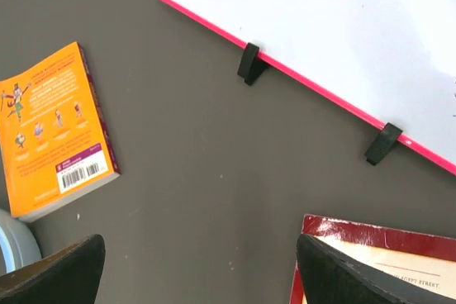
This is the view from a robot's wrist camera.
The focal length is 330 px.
Question: If you cut out the red booklet and the orange book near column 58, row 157 and pasted them in a row reversing their left-to-right order, which would be leftmost, the red booklet or the orange book?
Answer: the red booklet

Question: If this image loads line by line from the top down, which of the red booklet or the orange book appears on screen first?
Answer: the orange book

Question: Knock the orange book into the red booklet: which way does the red booklet go on camera, left or right?
Answer: right

Question: Scanning this photo from bottom to top, which of the red booklet or the orange book do you reach last?
Answer: the orange book

